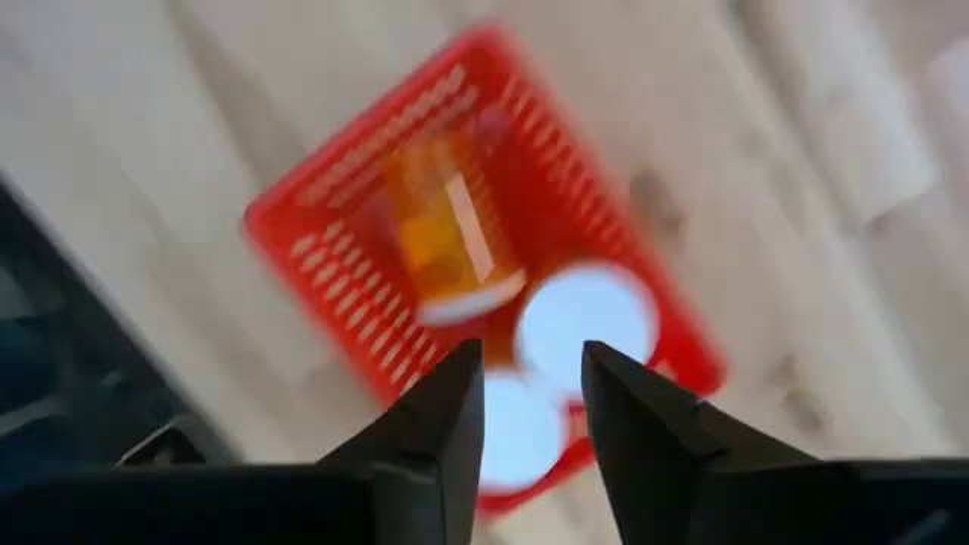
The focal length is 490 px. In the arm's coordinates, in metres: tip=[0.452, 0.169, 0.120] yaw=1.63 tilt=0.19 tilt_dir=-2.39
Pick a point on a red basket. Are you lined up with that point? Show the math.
Red basket: pixel (485, 241)
Going straight down, the gripper lands at: (542, 294)
Gap right in the picture ≈ -0.022 m
Gap up in the picture ≈ 0.014 m
Picture right, in the arm's axes = (cos(yaw), sin(yaw)) = (cos(1.63), sin(1.63)) = (-0.059, 0.998)
Picture up, in the arm's axes = (-sin(yaw), cos(yaw)) = (-0.998, -0.059)
Move = gap right * picture right + gap up * picture up = -0.022 * (-0.059, 0.998) + 0.014 * (-0.998, -0.059) = (-0.013, -0.023) m
Goal = tip + move = (0.452, 0.169) + (-0.013, -0.023) = (0.439, 0.146) m
Length of the move = sqrt((-0.013)^2 + (-0.023)^2) = 0.026 m
Lined up (within 0.02 m)? 0.026 >= 0.02, so no
